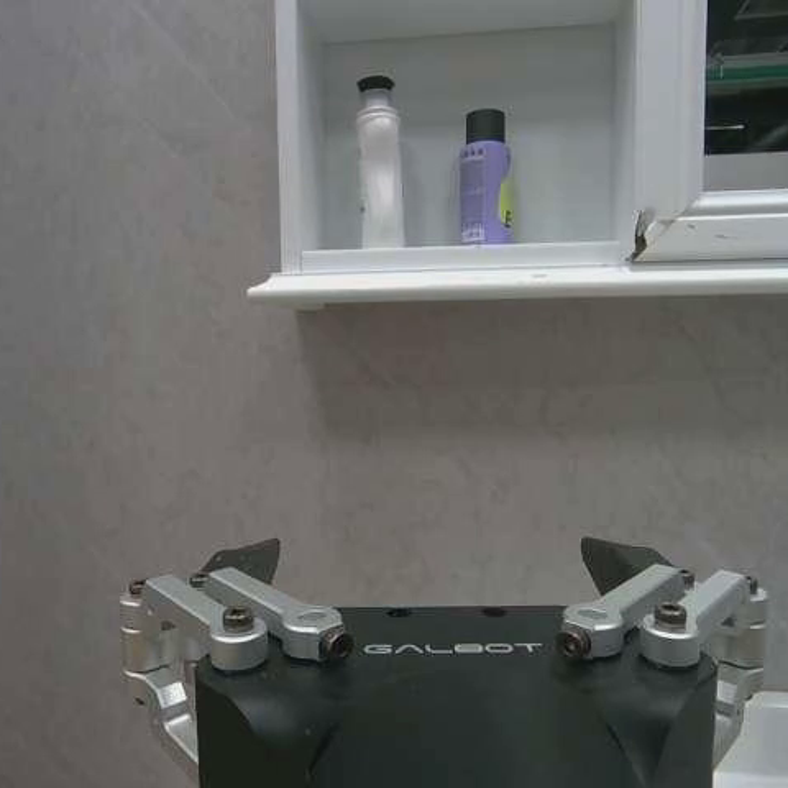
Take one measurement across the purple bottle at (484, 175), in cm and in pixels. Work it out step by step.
True span: about 4.1 cm
Edge pixels: (461, 177), (508, 175)
Span in pixels = sqrt((508 - 461)^2 + (177 - 175)^2) = 47 px
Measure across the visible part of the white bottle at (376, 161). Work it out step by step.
True span: about 3.4 cm
Edge pixels: (360, 162), (399, 161)
Span in pixels = sqrt((399 - 360)^2 + (162 - 161)^2) = 39 px
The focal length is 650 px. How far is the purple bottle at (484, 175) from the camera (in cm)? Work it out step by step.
Depth = focal length * true span / span in pixels = 650 * 4.1 / 47 = 56.7 cm
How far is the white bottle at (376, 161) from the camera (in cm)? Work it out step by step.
Depth = focal length * true span / span in pixels = 650 * 3.4 / 39 = 56.7 cm
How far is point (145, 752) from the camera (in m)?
0.707
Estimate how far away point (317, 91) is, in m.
0.584
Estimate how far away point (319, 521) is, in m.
0.654
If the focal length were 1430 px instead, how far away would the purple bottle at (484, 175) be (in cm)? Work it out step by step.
Depth = focal length * true span / span in pixels = 1430 * 4.1 / 47 = 124.7 cm
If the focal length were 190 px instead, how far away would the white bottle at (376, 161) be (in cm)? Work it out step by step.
Depth = focal length * true span / span in pixels = 190 * 3.4 / 39 = 16.6 cm
